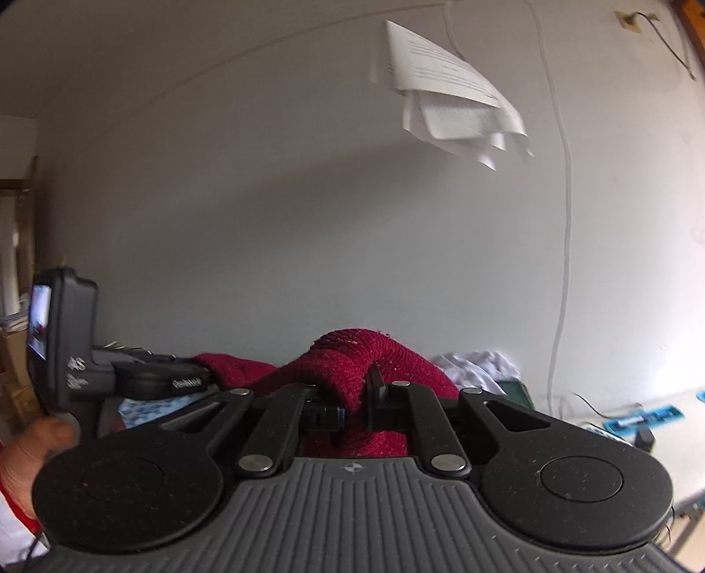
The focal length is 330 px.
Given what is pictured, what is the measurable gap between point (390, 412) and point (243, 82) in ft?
3.560

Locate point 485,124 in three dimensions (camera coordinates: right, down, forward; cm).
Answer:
(20.2, -25.8, 43.4)

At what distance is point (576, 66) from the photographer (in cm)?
56.8

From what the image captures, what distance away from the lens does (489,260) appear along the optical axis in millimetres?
739

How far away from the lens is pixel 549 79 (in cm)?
60.3

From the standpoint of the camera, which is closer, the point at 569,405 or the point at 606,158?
the point at 606,158

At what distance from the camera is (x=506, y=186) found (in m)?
0.698

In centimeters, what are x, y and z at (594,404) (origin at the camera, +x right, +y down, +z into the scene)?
(66.0, 31.7, 68.6)

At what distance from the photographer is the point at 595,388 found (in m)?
0.684

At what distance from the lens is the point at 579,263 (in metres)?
0.669

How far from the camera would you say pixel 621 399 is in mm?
658

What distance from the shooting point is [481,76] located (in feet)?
1.439

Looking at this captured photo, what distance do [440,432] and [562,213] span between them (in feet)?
2.622

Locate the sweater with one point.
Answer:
(366, 357)

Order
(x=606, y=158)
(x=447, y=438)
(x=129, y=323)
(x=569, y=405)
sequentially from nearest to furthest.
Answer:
1. (x=447, y=438)
2. (x=606, y=158)
3. (x=569, y=405)
4. (x=129, y=323)

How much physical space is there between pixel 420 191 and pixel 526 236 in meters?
0.283

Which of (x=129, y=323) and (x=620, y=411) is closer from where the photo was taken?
(x=620, y=411)

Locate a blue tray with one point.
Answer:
[643,417]

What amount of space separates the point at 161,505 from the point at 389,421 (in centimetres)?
7.1
